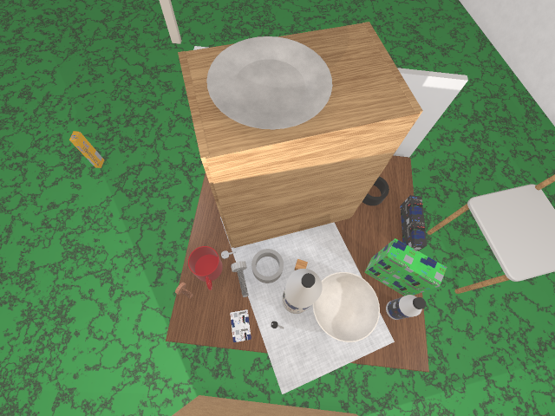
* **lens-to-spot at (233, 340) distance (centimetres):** 91.2
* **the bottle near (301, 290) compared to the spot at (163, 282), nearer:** bottle near (301, 290)
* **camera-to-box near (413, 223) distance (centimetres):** 99.5
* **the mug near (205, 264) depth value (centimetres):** 99.8
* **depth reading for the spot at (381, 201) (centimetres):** 109.4
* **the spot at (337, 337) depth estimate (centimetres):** 87.8
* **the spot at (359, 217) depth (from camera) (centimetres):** 109.3
